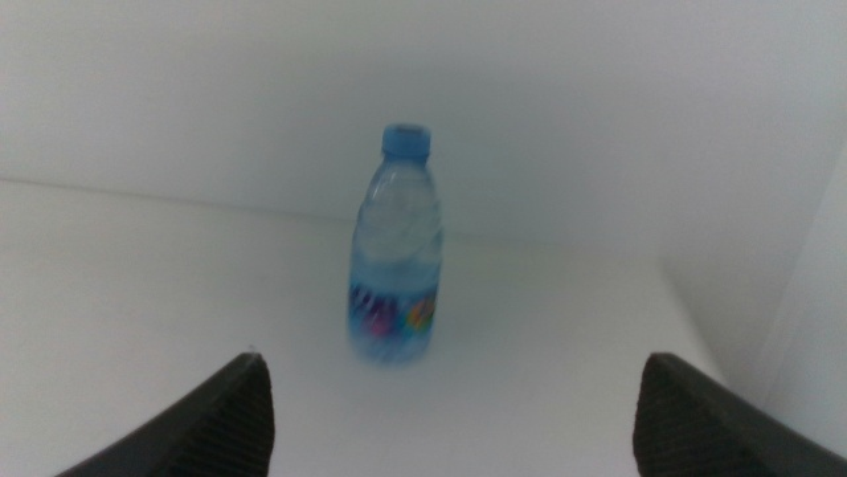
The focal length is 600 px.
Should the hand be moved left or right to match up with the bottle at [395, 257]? left
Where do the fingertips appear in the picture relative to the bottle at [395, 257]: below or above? below
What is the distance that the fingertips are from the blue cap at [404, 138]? ~28.1 centimeters
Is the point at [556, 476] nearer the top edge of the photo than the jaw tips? no
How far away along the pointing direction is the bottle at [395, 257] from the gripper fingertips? ~27.3 centimeters
